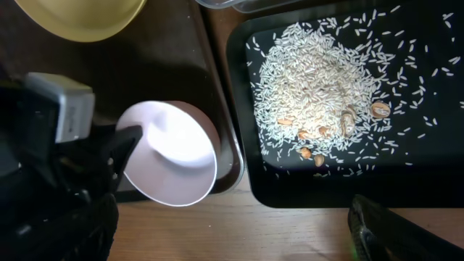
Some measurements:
side-to-side offset of the white bowl at (171, 167) from fingertips
No need to be exact.
left: 7 centimetres
What's the lateral misalignment of the black tray at (424, 184) relative to the jaws? No need to be exact.
right: 20 centimetres
Along the approach axis only, how far from the fingertips to the black tray at (424, 184)? No need to be exact.
12 centimetres
Forward distance along the gripper's axis, fingertips to the white bowl at (171, 167)? No need to be exact.
17 centimetres
